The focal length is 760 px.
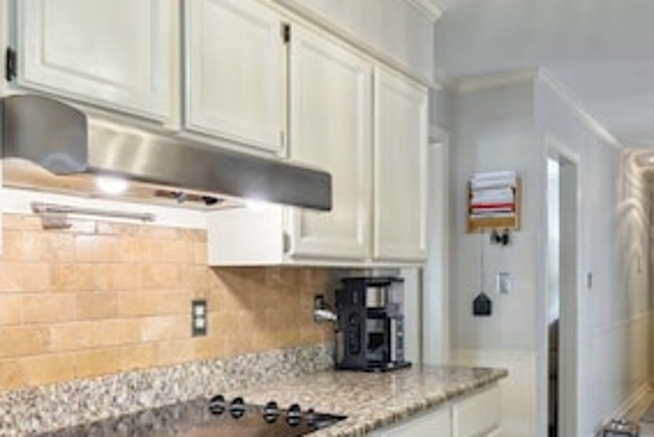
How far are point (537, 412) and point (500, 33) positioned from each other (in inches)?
83.6

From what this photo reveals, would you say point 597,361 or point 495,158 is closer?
point 495,158

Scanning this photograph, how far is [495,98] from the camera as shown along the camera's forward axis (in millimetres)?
4655

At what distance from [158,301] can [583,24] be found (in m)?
2.53

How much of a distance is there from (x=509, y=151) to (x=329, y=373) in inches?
84.7

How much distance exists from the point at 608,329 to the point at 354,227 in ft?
14.4

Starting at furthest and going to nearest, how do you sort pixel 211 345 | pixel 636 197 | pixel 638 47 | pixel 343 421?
pixel 636 197 → pixel 638 47 → pixel 211 345 → pixel 343 421

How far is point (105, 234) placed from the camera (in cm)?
210

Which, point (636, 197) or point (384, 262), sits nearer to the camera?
point (384, 262)

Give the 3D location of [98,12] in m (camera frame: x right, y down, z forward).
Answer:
(-0.51, -0.46, 1.64)

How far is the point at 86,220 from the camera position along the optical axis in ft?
6.63

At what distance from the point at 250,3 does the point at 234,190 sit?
67 centimetres

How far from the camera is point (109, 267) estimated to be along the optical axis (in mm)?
2117

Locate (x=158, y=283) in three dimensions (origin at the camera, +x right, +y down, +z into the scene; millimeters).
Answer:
(-523, 199, 2299)

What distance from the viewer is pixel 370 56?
2.88m

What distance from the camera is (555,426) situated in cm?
552

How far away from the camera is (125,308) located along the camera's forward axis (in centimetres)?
217

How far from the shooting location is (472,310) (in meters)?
4.65

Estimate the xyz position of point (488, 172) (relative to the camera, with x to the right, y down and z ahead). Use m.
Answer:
(0.95, -0.28, 4.63)

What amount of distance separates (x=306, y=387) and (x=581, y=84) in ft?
10.3

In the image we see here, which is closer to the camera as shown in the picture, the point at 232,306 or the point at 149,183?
the point at 149,183

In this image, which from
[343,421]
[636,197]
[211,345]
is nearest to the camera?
[343,421]

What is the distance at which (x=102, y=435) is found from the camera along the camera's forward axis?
1.84 metres
